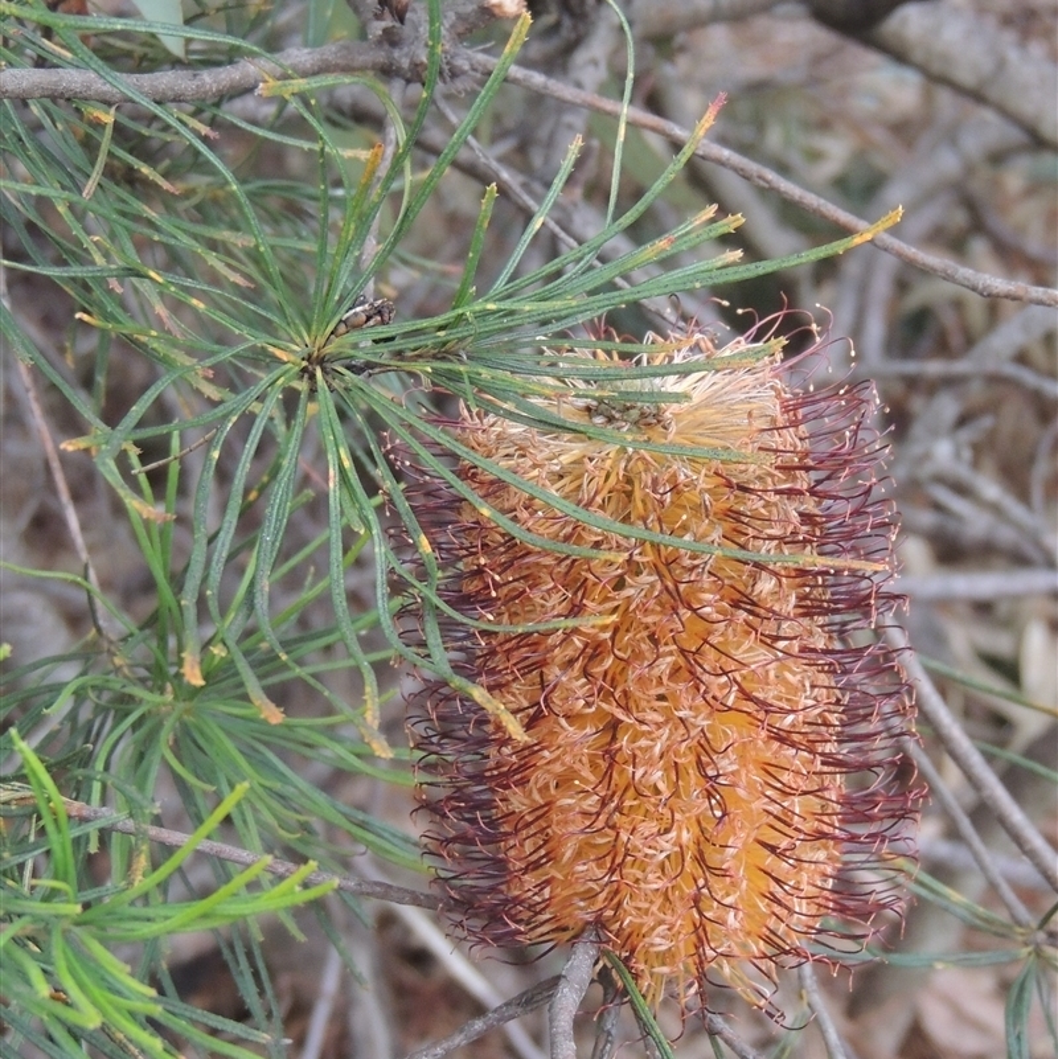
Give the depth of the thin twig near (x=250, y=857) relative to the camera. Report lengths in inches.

11.1in, roughly.

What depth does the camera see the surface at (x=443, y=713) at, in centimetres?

It's roughly 32.9cm from the lens.

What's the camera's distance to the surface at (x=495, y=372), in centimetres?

Maybe 27.9cm.

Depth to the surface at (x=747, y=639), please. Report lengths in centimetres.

I'd estimate 30.5cm.

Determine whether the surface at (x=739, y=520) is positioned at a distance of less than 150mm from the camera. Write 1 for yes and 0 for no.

0

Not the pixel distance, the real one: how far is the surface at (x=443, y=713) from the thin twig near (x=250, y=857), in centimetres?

About 5.9cm.

